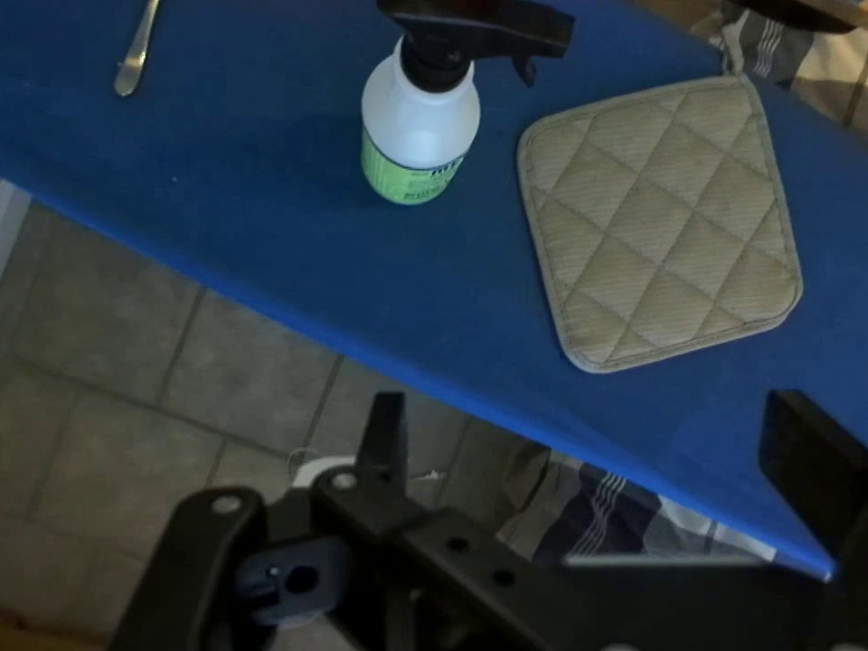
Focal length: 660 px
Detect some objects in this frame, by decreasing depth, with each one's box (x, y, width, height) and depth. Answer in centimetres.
1. beige quilted potholder: [518, 75, 284, 298], 52.7 cm
2. silver metal utensil: [114, 0, 46, 97], 47.2 cm
3. white spray bottle: [362, 0, 211, 205], 33.8 cm

